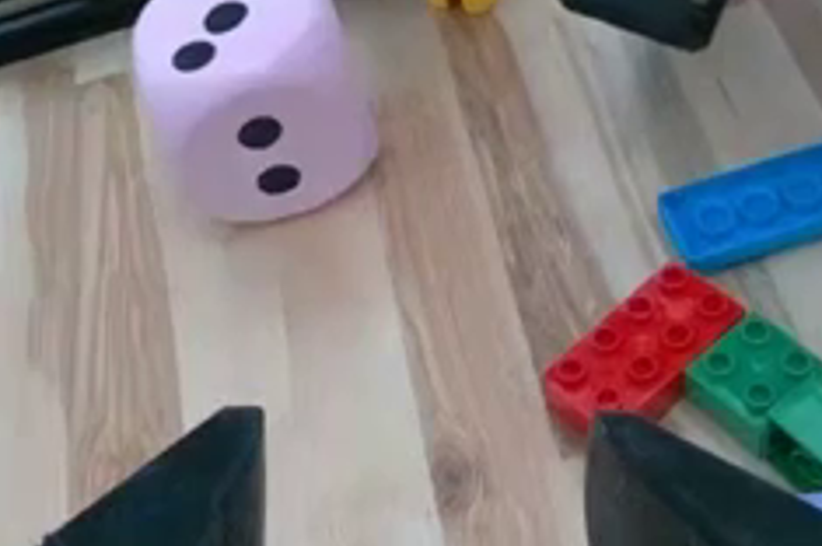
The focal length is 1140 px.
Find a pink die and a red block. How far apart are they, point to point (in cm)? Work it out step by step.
Pink die: at (246, 75), depth ≈ 41.4 cm
Red block: at (620, 365), depth ≈ 37.2 cm
Gap across the image ≈ 16.1 cm
Depth gap = 41.4 - 37.2 = 4.2 cm
Total distance = sqrt(gap across the image^2 + depth gap^2) = sqrt(16.1^2 + 4.2^2) = 16.6 cm
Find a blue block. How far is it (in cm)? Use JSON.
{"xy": [760, 208], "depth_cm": 40.2}
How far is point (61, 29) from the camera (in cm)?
57.2
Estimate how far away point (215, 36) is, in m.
0.425
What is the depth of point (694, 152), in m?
0.438
